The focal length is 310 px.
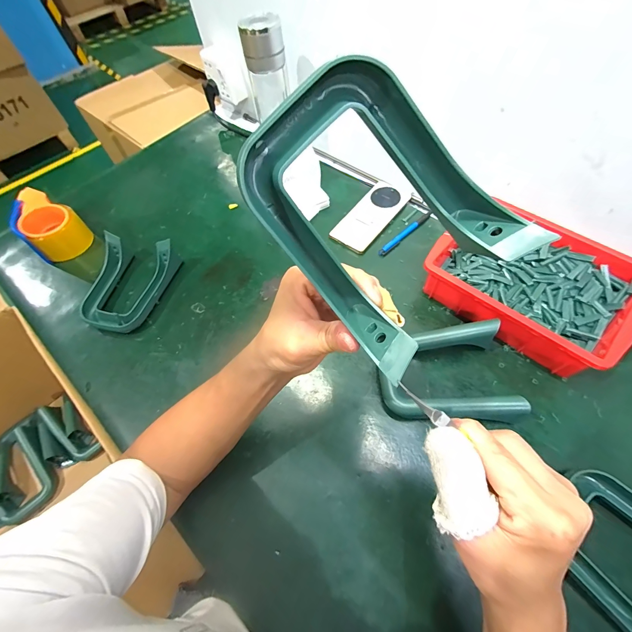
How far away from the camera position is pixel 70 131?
80.71 inches

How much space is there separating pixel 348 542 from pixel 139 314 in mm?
436

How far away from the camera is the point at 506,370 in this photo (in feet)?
1.40

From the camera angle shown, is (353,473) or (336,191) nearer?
(353,473)

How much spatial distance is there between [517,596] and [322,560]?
0.745ft

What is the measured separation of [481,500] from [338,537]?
0.23 meters

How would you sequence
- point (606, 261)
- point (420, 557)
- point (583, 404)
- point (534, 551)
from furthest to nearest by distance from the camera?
point (606, 261) → point (583, 404) → point (420, 557) → point (534, 551)

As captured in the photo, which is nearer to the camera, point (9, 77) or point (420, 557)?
point (420, 557)

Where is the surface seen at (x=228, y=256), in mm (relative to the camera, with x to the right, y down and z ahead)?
(-162, -110, 574)

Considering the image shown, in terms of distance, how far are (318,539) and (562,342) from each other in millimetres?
372

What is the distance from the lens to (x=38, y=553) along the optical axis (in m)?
0.20

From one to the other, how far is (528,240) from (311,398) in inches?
12.63

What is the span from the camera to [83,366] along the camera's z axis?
477mm

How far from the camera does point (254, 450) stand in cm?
40.2

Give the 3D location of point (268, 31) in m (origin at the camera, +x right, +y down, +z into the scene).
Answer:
(-0.074, -0.445, 0.486)

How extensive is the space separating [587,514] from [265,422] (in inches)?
12.98

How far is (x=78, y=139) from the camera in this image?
2.04 meters

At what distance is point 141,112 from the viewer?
0.89 metres

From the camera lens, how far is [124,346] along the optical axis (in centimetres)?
49.0

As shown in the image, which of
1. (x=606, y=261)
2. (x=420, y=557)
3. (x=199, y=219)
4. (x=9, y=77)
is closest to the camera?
(x=420, y=557)

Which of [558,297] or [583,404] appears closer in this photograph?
[583,404]

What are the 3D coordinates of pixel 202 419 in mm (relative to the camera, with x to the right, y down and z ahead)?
(-109, 99, 297)

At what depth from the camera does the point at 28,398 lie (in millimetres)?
660
